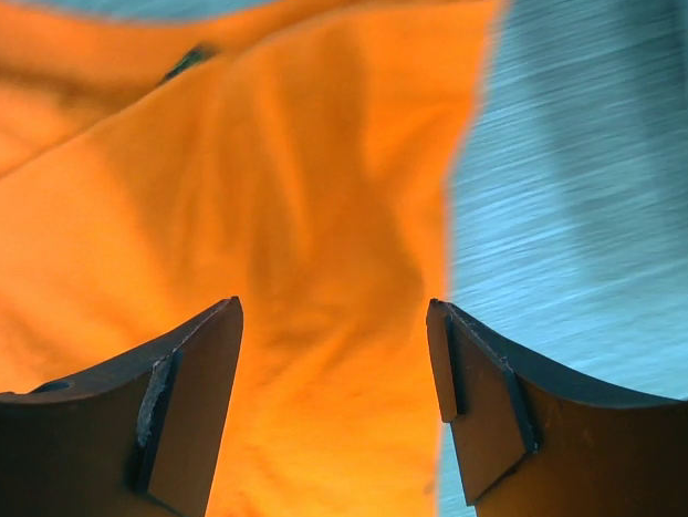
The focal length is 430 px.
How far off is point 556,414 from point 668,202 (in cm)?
16.9

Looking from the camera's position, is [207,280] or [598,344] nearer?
[207,280]

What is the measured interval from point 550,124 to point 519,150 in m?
0.015

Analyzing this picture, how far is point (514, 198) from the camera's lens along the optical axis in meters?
0.179

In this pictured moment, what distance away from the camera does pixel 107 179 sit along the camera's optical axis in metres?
0.153

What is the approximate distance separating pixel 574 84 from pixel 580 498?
158 millimetres

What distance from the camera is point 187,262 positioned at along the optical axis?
0.162 m

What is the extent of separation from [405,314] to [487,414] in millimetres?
79

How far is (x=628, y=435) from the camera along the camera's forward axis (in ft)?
0.161

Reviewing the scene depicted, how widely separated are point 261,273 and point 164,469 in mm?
88

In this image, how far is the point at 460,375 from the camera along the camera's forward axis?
0.118 m

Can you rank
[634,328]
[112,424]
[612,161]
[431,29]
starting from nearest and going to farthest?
[112,424]
[431,29]
[612,161]
[634,328]

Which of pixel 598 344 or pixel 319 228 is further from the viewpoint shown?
pixel 598 344

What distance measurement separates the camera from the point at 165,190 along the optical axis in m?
0.155

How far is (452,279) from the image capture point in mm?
186

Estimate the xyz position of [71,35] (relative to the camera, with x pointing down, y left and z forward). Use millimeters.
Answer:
(-77, 95, 149)

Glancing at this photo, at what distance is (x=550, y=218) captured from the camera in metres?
0.183

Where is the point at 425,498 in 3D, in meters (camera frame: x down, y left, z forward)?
(0.114, -0.039, 0.205)

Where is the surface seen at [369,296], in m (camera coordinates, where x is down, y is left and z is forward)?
(0.015, -0.010, 0.170)

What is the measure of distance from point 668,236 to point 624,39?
0.086 metres

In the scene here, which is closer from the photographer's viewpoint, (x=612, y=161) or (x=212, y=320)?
(x=212, y=320)

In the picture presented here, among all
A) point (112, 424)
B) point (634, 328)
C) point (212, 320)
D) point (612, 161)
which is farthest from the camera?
point (634, 328)

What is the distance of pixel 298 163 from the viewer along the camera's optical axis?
162mm
